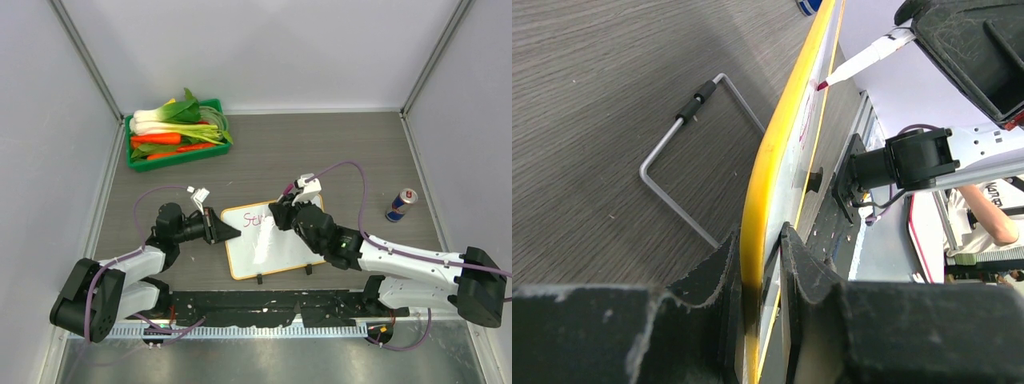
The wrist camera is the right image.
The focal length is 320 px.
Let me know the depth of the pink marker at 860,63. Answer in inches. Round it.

6 inches.

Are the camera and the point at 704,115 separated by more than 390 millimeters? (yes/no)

No.

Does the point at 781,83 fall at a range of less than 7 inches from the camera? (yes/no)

No.

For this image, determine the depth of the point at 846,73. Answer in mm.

168 millimeters.

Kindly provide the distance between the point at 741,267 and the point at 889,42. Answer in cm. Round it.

14 centimeters.

